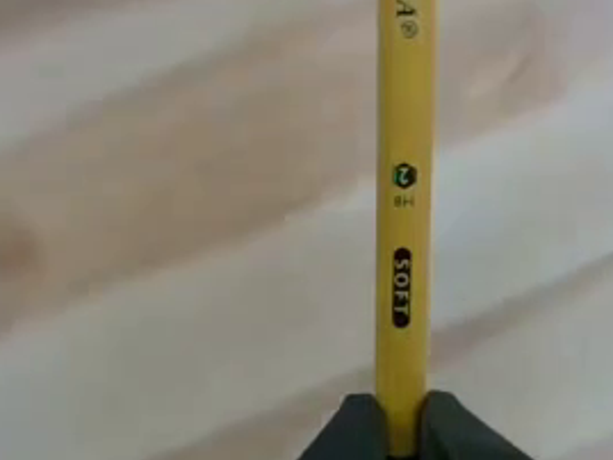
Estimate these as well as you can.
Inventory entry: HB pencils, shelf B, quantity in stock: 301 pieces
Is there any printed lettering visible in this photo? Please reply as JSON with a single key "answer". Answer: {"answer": "yes"}
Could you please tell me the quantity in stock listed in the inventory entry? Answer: The quantity in stock is 301 pieces.
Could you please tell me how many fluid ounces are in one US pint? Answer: 16 US fluid ounces
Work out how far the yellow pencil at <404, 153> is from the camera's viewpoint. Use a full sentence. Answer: Seen from the camera, the yellow pencil at <404, 153> lies at a depth of 3.6 in.
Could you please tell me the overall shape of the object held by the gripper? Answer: Long, thin and straight
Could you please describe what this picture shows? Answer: A yellow pencil with dark printed markings is held between two dark gripper fingers above a blurry, light wood-grain surface.
